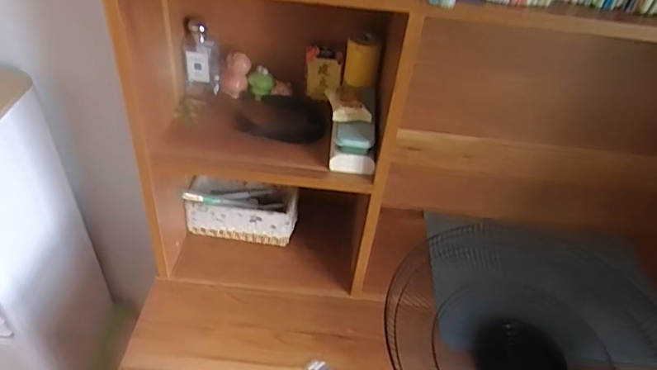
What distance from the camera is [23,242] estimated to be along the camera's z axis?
0.804 metres

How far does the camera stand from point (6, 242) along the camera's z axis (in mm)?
772

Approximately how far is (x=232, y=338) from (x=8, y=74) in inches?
21.96

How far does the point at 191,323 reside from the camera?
2.359 ft

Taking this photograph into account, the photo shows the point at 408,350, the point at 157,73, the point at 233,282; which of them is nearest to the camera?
the point at 157,73

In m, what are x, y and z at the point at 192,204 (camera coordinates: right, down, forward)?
(-0.231, 0.033, 0.817)

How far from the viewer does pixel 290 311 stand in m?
0.760

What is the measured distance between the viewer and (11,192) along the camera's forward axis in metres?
0.752

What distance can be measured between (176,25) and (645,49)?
27.81 inches

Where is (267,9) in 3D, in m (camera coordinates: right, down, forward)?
(-0.093, -0.265, 0.725)

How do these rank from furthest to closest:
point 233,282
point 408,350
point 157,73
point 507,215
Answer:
point 507,215 > point 233,282 > point 408,350 > point 157,73

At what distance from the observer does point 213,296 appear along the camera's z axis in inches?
30.06

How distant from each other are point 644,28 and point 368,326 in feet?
1.749

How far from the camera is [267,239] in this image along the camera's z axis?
854 mm

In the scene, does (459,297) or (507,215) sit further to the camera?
(507,215)

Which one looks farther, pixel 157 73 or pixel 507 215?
pixel 507 215

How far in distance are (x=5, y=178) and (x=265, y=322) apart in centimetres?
45.3

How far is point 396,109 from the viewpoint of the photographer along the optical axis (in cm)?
55.8

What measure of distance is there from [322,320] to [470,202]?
36.2 cm

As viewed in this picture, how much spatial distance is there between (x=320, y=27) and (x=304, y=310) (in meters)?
0.438

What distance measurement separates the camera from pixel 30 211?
0.800 meters

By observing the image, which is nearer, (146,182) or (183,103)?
(146,182)

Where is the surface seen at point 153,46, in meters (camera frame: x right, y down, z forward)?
(-0.221, -0.174, 0.605)
